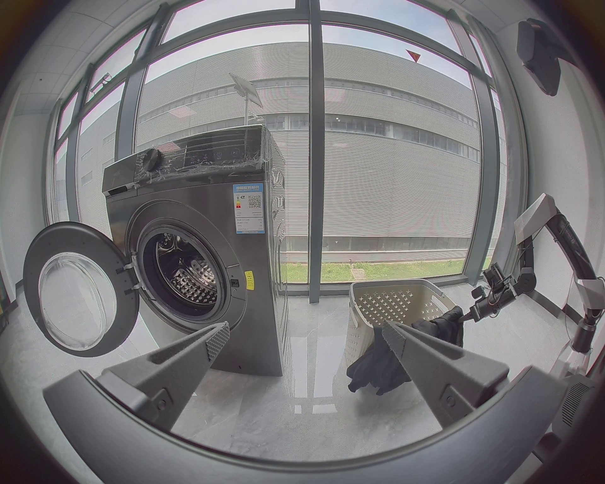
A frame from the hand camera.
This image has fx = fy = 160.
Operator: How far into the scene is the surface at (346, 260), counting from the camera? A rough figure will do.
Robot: 110 centimetres
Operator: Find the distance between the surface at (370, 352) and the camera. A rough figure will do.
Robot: 40 centimetres
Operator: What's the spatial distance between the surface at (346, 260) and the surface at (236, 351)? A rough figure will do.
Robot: 86 centimetres
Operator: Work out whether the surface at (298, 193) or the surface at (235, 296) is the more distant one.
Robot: the surface at (298, 193)
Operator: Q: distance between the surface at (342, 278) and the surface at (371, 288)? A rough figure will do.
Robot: 52 centimetres
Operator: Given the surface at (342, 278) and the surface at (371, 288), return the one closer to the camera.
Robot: the surface at (371, 288)
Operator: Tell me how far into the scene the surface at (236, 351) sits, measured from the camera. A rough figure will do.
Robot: 48 centimetres
